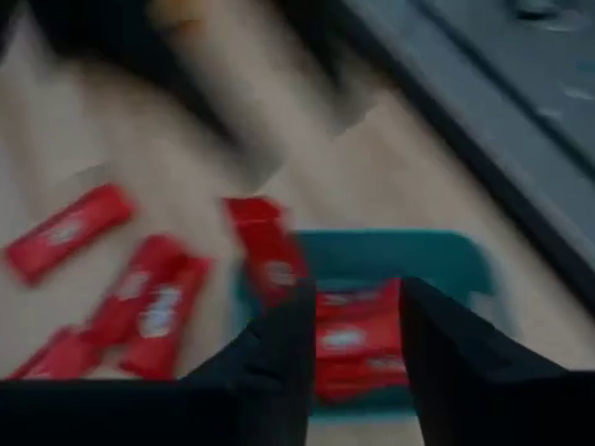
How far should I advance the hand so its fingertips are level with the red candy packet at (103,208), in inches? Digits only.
7.2

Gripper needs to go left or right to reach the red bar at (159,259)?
left

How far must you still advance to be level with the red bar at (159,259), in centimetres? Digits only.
15.0

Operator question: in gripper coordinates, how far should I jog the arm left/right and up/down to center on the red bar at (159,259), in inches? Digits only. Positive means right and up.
(-4.4, -2.4)

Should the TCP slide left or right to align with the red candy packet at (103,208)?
left

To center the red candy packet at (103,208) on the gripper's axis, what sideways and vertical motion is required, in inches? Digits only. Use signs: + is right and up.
(-6.3, -1.4)

